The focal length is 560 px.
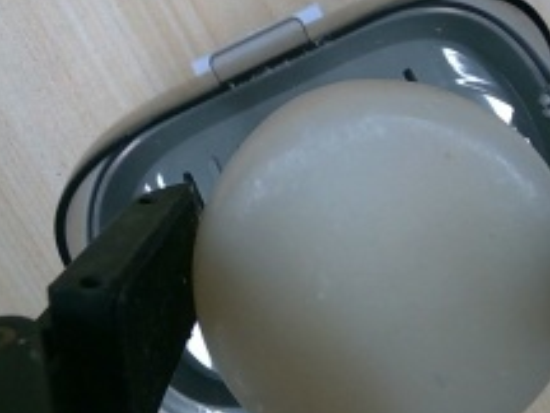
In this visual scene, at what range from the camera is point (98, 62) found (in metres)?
0.172

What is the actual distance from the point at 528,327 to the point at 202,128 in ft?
0.316

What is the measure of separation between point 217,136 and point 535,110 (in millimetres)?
82

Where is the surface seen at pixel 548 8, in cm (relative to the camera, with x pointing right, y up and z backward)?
(8.7, 6.3, -16.5)

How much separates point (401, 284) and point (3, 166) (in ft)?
0.482

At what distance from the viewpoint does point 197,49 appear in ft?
0.560

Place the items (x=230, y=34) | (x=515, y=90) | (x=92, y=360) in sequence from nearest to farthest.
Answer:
(x=92, y=360) < (x=515, y=90) < (x=230, y=34)

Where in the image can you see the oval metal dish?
(306, 85)

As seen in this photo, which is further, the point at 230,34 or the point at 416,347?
the point at 230,34

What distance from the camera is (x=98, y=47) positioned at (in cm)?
17.1

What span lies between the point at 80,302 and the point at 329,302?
0.104 feet

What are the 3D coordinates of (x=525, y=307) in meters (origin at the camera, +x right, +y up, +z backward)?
(0.036, -0.014, -0.076)

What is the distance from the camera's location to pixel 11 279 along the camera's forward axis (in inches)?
7.42

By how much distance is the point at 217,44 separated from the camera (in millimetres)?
170

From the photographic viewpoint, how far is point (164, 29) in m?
0.169

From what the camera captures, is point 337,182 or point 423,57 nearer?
point 337,182

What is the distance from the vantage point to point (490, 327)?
0.076 metres

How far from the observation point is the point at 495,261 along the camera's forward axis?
7.4 cm
